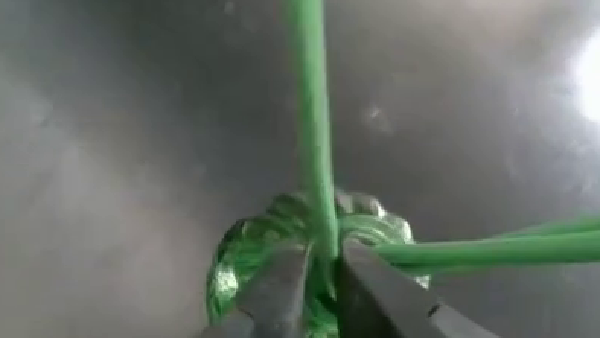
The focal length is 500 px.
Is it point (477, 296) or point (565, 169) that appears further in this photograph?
point (565, 169)

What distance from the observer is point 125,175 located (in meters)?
0.19

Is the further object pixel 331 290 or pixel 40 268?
pixel 40 268

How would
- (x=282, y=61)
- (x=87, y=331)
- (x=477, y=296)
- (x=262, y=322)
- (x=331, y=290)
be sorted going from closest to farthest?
(x=262, y=322) → (x=331, y=290) → (x=87, y=331) → (x=477, y=296) → (x=282, y=61)

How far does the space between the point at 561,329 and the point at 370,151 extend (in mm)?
100

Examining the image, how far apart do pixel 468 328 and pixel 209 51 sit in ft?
0.56

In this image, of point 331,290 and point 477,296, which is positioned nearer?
point 331,290

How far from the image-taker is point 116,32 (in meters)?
0.21

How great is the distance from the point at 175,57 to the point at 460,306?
0.498 feet

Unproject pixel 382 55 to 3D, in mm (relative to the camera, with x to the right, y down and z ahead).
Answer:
(36, -50, 219)

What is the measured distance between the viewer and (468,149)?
210 millimetres

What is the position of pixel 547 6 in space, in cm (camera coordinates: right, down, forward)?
(11.8, -7.8, 24.0)

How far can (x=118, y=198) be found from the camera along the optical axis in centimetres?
18.5

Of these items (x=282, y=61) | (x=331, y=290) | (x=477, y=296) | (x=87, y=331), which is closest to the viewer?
(x=331, y=290)

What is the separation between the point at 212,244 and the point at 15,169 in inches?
3.15

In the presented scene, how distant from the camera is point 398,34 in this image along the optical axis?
0.22 m

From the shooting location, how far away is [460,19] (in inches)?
9.10

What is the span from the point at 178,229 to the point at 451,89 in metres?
0.13

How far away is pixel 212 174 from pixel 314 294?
9.5cm

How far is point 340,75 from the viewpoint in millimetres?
213

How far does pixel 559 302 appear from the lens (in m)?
0.20

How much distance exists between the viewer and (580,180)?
213 millimetres

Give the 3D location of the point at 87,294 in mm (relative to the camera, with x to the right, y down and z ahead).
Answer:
(-76, 45, 172)
